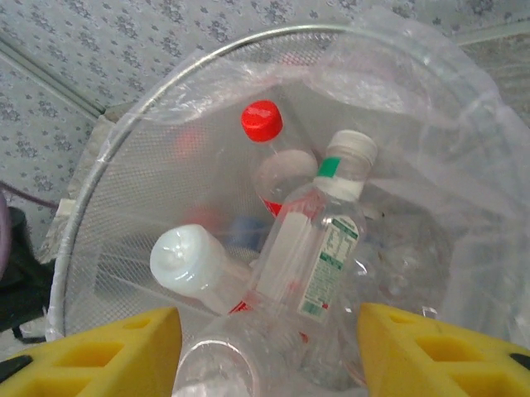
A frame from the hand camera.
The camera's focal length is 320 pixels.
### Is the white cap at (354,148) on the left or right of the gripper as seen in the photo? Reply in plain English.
Right, judging by the image.

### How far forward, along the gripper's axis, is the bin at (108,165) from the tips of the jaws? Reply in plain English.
162 mm in the pointing direction.

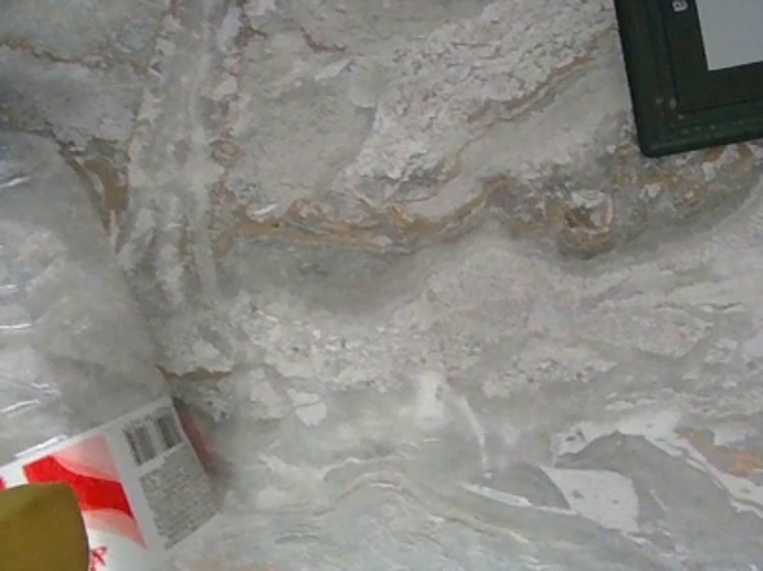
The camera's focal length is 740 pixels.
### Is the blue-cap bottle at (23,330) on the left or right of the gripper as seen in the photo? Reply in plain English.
Left, judging by the image.

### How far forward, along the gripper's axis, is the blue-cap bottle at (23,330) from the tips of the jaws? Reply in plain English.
136 mm in the pointing direction.

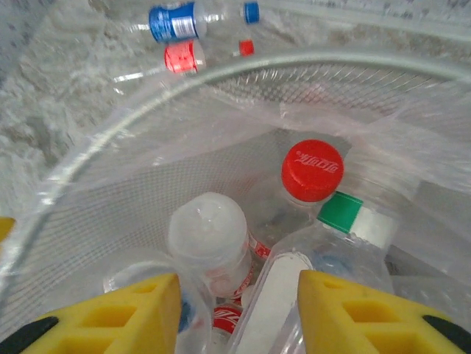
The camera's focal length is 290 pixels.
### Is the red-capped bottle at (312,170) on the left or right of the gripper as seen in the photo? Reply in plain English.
Right, judging by the image.

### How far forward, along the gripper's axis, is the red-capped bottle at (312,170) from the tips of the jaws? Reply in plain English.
61 mm in the pointing direction.

